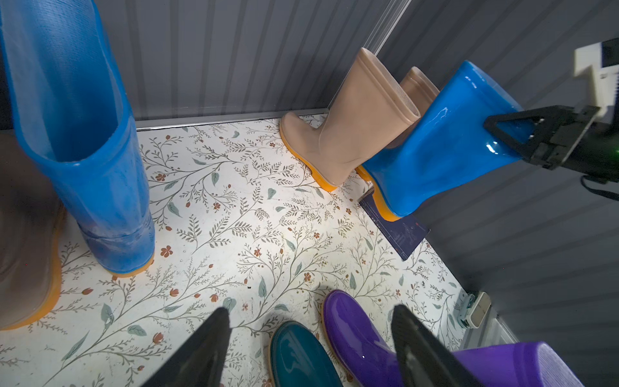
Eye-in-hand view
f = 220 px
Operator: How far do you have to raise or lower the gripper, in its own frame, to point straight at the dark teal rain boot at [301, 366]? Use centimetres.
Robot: 24.6 down
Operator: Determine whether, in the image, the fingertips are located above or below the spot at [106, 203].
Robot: below
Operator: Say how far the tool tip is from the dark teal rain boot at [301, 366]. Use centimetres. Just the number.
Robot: 26.7
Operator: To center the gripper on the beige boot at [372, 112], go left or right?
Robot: right
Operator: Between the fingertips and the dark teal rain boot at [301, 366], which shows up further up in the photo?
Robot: the fingertips
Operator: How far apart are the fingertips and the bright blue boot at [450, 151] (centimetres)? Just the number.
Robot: 39.5
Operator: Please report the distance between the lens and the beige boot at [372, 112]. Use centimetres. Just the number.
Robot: 40.7
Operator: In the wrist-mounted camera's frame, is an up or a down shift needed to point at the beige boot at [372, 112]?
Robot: up
